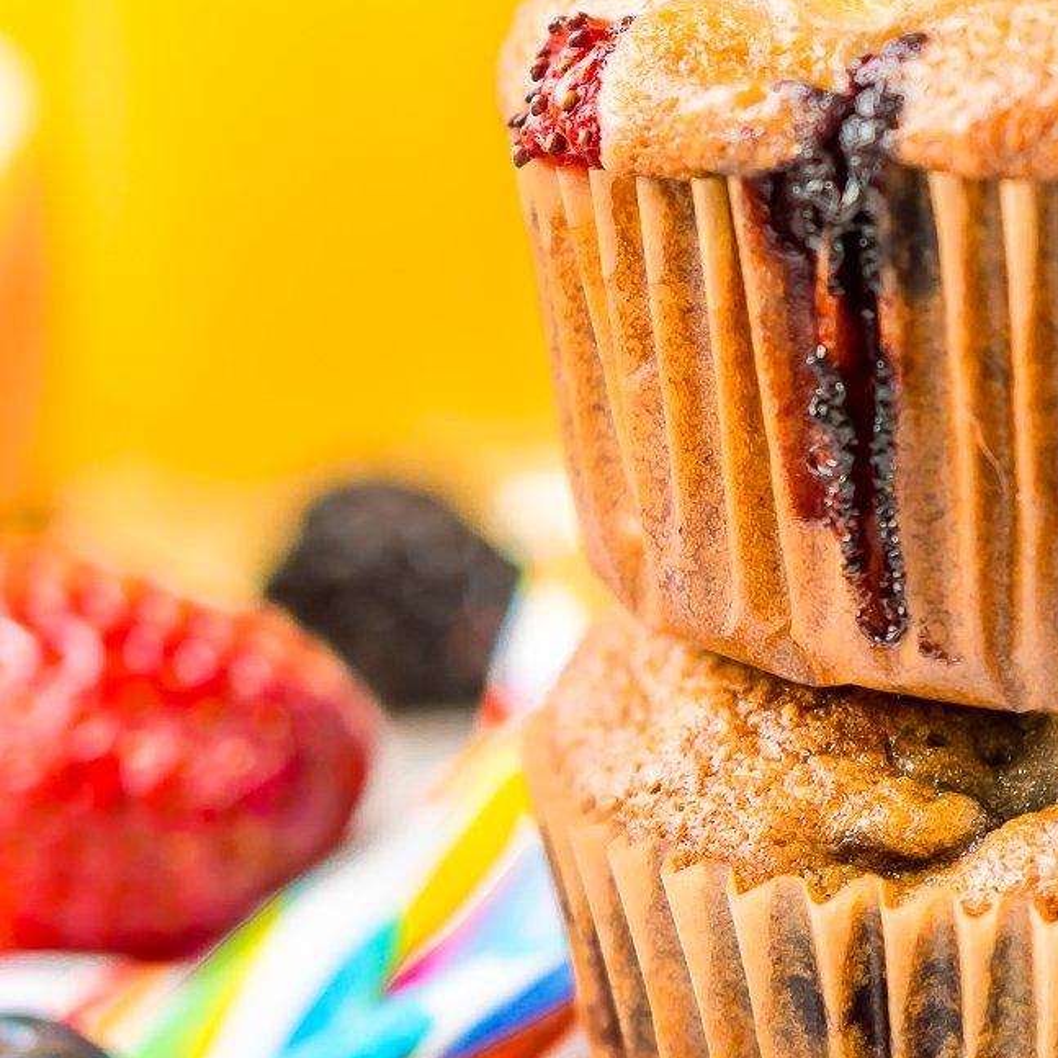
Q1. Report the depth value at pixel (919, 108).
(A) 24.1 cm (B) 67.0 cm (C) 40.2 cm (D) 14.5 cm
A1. A

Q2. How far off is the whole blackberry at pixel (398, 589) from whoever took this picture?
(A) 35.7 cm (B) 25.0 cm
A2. A

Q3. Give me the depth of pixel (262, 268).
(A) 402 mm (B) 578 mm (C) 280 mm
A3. A

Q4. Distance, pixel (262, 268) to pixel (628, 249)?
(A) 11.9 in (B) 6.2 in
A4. B

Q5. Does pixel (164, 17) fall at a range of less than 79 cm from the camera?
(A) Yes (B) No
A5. A

